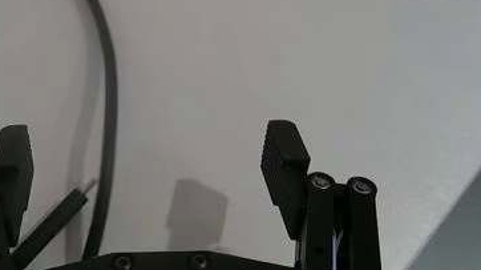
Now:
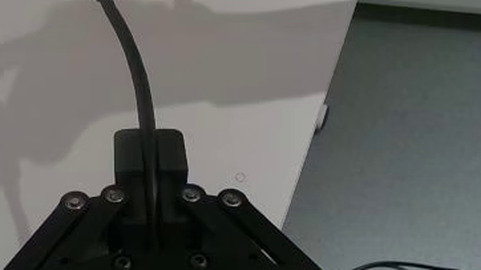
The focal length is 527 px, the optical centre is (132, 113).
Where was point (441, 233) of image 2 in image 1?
out of view
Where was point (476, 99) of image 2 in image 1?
out of view
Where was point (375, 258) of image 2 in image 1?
out of view
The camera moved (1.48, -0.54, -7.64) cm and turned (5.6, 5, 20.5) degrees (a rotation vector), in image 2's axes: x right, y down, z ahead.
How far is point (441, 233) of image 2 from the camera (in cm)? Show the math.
Match in image 1: out of view, so can't triangulate
Depth: about 102.9 cm
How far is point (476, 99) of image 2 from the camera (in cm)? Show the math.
Match in image 1: out of view, so can't triangulate
Depth: about 117.8 cm
